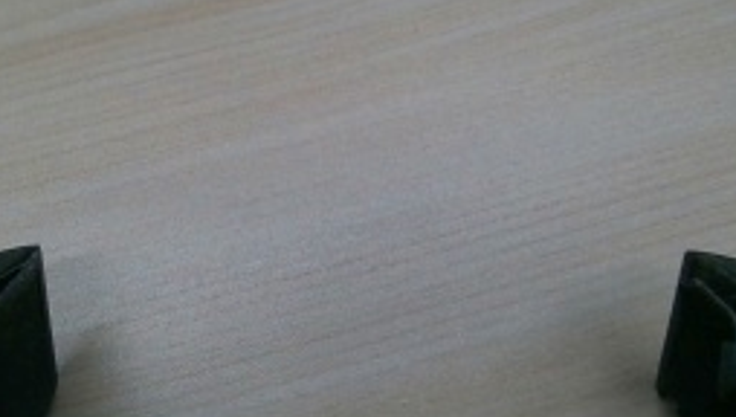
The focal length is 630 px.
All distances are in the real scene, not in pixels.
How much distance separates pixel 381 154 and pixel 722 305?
6.3 centimetres

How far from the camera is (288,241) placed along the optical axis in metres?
0.11

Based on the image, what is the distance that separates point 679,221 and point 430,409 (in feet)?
0.19

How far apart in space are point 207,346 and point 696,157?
9.8 cm

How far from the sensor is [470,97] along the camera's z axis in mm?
130

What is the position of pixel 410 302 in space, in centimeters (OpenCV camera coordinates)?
(0.7, 1.7, 11.2)

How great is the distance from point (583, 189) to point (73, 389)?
0.10 meters

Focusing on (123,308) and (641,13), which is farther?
(641,13)

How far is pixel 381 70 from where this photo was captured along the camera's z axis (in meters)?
0.13

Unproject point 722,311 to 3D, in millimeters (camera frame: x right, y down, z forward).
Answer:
(43, 13, 82)

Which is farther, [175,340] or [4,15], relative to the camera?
[4,15]

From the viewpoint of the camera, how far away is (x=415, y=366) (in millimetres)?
107

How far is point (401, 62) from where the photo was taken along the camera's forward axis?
13.4 centimetres

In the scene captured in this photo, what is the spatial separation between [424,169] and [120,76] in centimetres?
6.6

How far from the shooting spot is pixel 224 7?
13.7cm

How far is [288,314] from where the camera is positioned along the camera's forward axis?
0.357ft

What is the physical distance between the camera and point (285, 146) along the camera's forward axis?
0.403ft

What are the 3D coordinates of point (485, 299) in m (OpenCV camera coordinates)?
(0.020, 0.016, 0.113)

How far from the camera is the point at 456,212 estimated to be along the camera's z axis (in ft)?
0.39

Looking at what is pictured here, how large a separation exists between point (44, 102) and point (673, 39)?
131 millimetres

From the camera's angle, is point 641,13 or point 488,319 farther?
point 641,13
